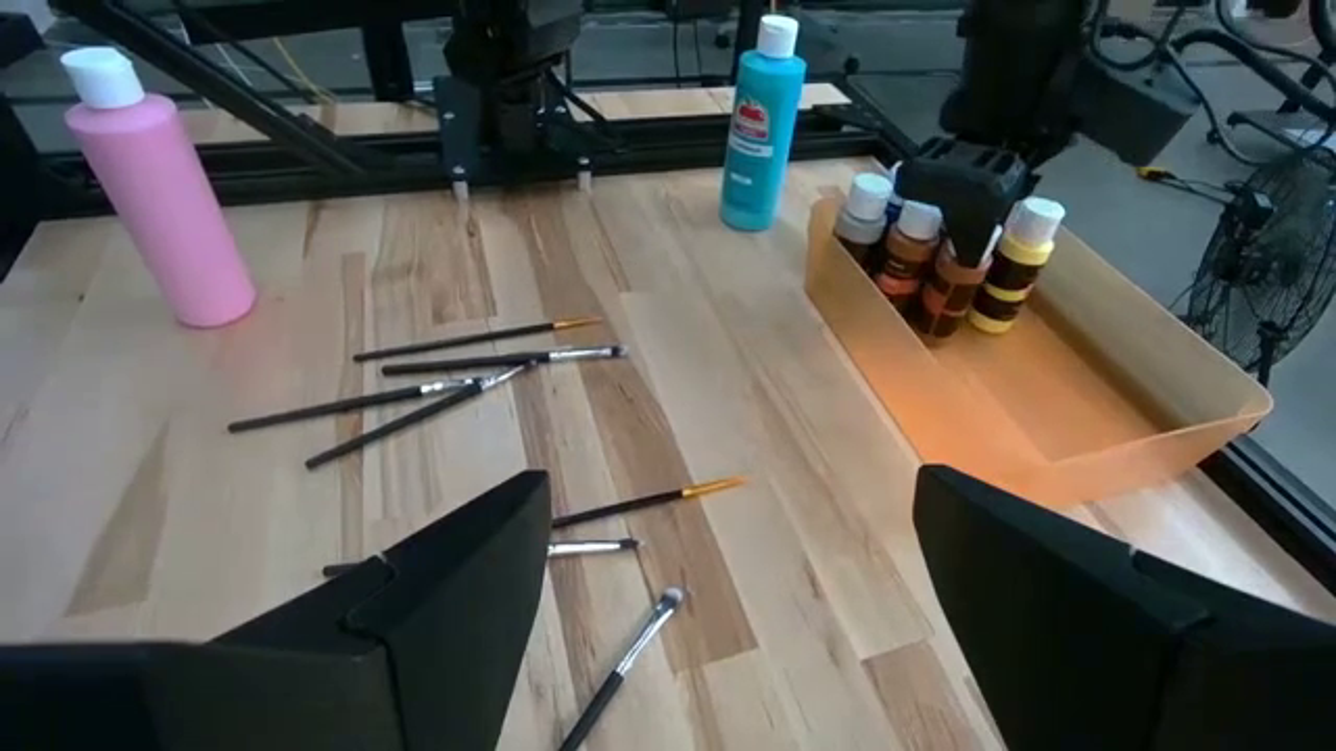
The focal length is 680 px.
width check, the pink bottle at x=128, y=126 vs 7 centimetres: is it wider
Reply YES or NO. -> NO
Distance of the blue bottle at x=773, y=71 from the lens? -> 48.8 centimetres
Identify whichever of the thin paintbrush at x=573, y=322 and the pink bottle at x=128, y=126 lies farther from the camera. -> The thin paintbrush
